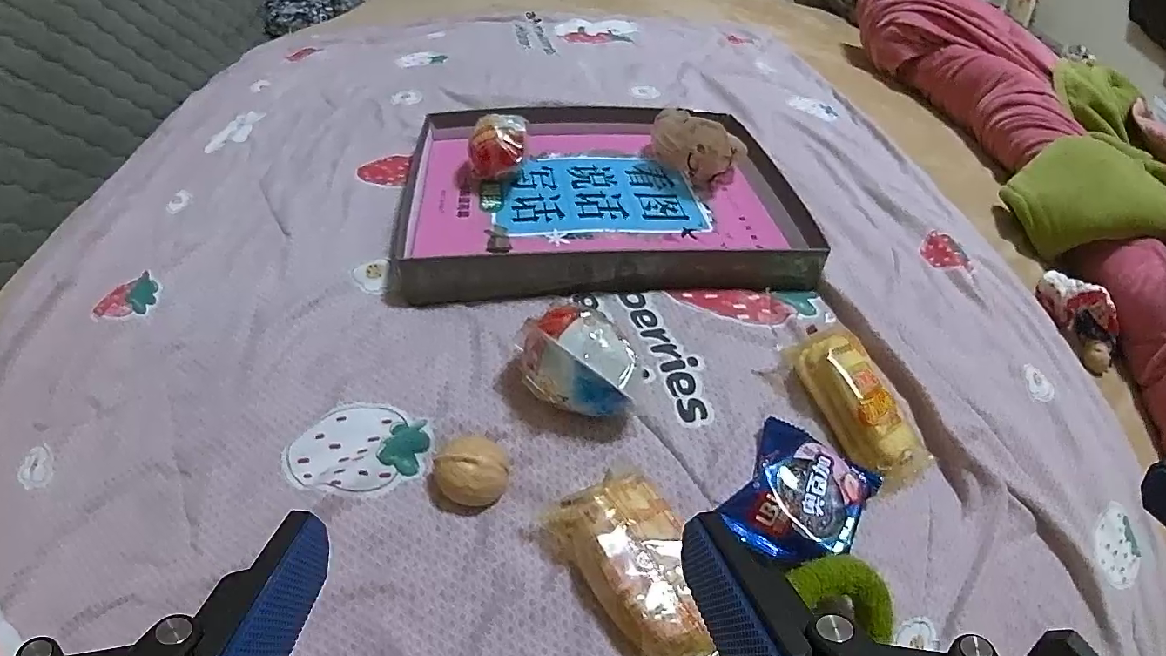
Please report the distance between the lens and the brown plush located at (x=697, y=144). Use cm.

approximately 40.2 centimetres

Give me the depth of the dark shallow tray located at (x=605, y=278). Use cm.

approximately 34.7 centimetres

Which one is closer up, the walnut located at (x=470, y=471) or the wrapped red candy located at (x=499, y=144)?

the walnut

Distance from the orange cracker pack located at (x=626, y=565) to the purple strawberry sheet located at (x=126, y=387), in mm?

approximately 322 millimetres

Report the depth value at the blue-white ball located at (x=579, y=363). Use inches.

approximately 9.8 inches

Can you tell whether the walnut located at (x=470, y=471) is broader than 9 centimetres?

no

